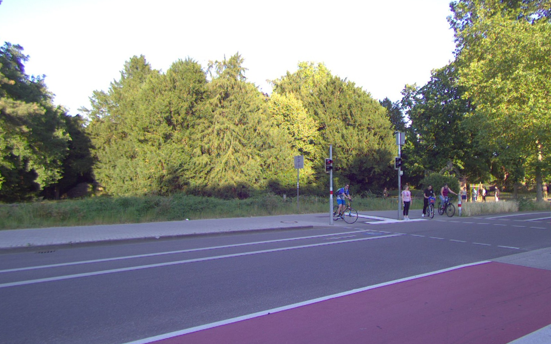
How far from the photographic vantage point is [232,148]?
36272mm

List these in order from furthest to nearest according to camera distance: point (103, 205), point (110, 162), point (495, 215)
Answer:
point (110, 162)
point (495, 215)
point (103, 205)

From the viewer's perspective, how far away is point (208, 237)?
10.8 m

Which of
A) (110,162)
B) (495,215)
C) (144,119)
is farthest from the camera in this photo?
(110,162)

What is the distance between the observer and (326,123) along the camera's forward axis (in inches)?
1686

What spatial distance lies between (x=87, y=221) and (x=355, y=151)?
1272 inches

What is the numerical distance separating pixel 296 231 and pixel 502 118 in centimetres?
2118

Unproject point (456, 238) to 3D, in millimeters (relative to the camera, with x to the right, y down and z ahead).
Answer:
(5202, 1840, 9603)

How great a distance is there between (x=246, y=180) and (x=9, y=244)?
2651 cm

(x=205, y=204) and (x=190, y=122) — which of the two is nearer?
(x=205, y=204)

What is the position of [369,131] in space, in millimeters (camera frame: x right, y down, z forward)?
(10896, -4552, 39045)

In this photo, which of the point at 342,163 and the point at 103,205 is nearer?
the point at 103,205

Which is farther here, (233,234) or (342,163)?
(342,163)

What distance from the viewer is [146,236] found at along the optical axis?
10654mm

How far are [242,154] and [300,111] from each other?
9417mm

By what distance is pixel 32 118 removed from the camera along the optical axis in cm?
3428

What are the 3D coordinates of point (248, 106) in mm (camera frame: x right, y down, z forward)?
(-2956, -6760, 36373)

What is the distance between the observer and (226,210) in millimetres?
17629

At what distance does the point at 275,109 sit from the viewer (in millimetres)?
40372

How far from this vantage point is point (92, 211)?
1439 cm

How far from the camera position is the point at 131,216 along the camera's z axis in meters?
14.9

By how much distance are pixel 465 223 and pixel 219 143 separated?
89.4 feet

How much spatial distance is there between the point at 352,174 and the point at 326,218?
25.8 metres
